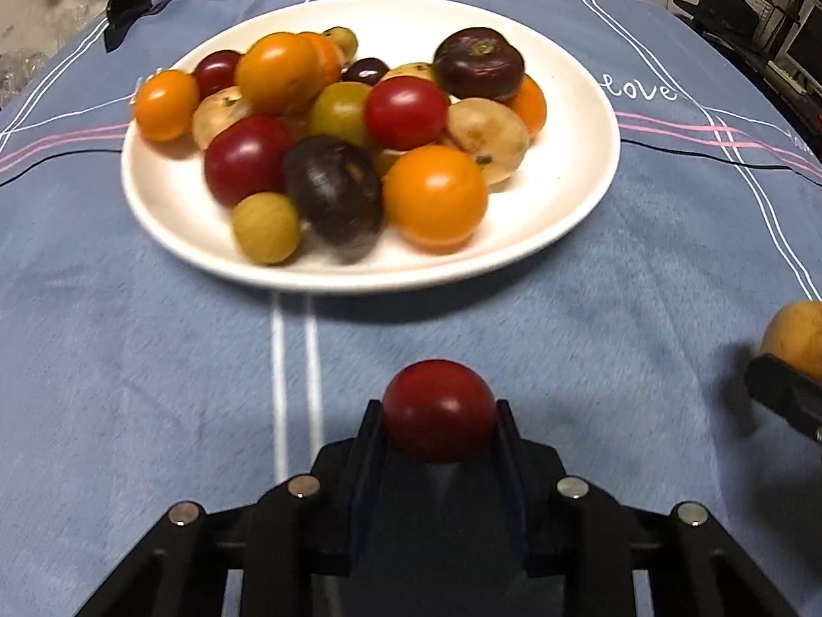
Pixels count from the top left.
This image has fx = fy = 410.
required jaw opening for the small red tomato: 3.2 centimeters
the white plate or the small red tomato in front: the small red tomato
